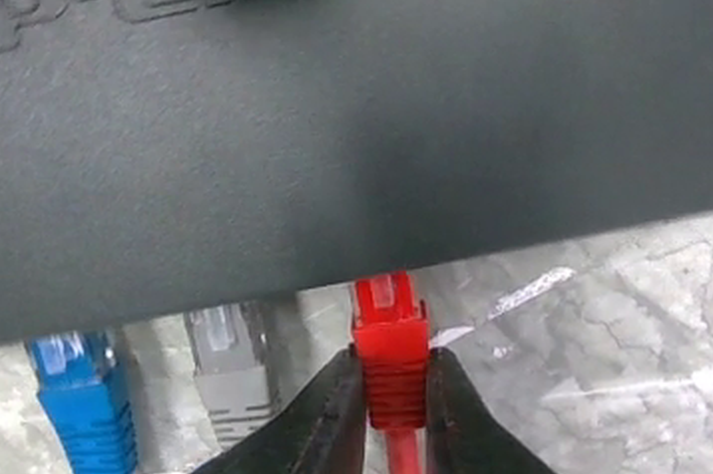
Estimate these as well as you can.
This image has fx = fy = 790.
Query: For an observer opposite the camera and looking at it, does the blue plug @ [84, 403] appear to the left of the red plug @ [391, 315]?
Result: No
Query: To move the blue plug @ [84, 403] to the centre of the picture, should it be slid right or left?
Result: Right
